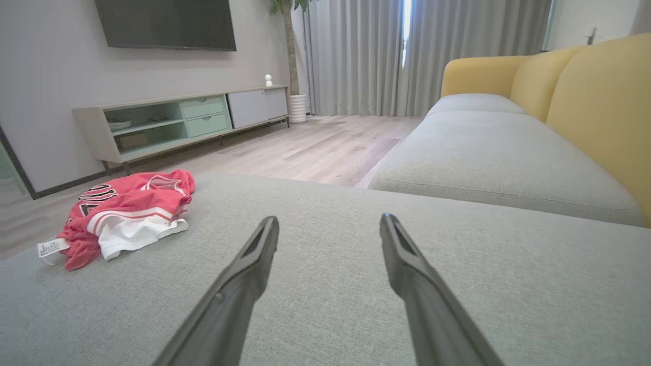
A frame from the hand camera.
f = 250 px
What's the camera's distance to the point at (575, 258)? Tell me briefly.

About 0.27 meters from the camera.

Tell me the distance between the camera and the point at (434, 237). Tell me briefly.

Somewhere near 0.31 meters.

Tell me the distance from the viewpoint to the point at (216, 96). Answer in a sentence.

That's 2.17 meters.

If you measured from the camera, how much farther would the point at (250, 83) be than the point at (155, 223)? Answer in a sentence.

It's 2.58 meters farther away.

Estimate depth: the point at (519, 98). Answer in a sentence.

The camera is 1.77 meters from the point at (519, 98).

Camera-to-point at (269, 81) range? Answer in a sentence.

That's 2.97 meters.

